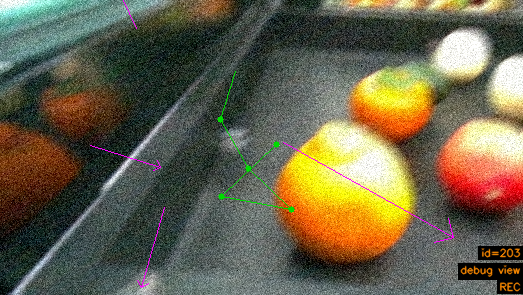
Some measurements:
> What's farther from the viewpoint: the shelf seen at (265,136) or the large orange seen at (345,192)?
shelf
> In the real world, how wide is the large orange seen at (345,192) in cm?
8.9
